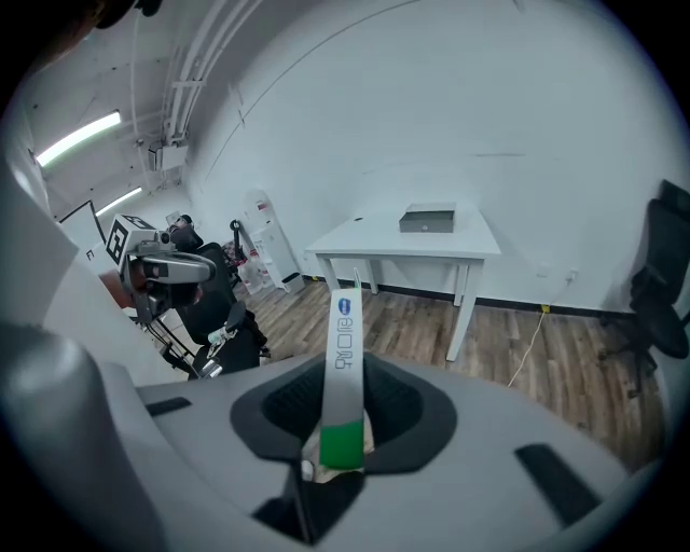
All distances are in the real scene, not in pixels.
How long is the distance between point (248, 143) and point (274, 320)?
1.909 m

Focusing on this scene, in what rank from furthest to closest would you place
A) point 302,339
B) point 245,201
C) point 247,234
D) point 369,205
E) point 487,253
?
point 247,234 > point 245,201 > point 302,339 > point 369,205 > point 487,253

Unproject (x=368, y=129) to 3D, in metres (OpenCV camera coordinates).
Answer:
(0.143, -0.909, 0.830)

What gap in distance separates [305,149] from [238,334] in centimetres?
142.8

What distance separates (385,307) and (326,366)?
1.292 meters

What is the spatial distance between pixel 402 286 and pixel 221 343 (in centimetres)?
139.7

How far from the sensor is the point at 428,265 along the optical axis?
3.668 feet

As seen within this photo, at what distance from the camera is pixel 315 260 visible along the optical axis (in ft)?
5.896

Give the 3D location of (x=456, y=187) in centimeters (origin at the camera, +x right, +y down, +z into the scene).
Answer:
(64.4, -50.3, 77.5)

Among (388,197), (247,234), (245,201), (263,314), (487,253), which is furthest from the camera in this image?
(247,234)

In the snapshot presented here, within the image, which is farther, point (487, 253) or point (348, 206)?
point (348, 206)

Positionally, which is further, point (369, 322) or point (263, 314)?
point (263, 314)

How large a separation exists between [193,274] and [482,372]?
48.37 inches

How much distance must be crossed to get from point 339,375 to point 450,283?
1.271 m

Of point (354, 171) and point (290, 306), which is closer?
point (354, 171)

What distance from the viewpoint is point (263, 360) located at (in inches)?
46.05

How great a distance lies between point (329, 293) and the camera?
5.566ft

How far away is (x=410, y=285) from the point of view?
130.2 cm

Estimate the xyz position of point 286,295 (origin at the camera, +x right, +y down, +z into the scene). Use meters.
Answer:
(-0.716, 0.268, 1.901)

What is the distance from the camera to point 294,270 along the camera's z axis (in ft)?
6.648

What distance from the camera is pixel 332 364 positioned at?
0.093m

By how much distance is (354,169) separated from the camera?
103.6 cm

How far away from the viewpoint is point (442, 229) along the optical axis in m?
0.591
